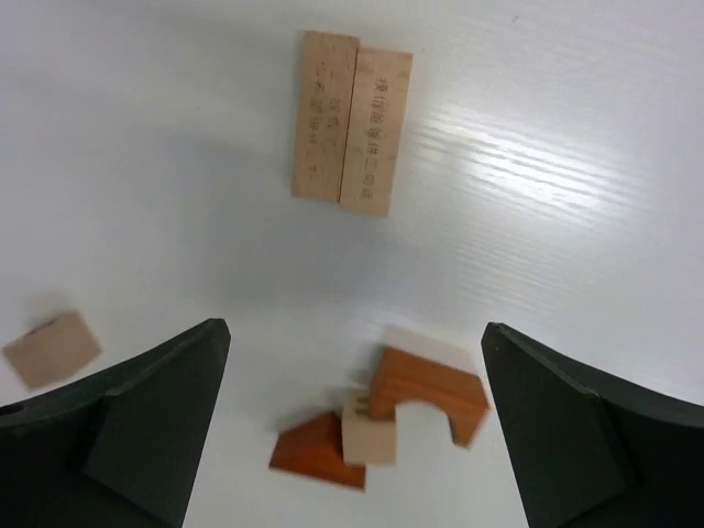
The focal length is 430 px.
Do I correct left or right to get aligned with the reddish-brown arch block located at x=407, y=376?
1: right
2: left
Answer: 1
Please say distance from gripper finger tip until the small tan cube located at x=367, y=439.
1: 11.0 cm
2: 2.5 cm
3: 5.3 cm
Answer: 1
How deep is the reddish-brown arch block located at x=407, y=376 relative to the fingertips, in the gripper's pointing direction, in cm?
Answer: 2.4 cm
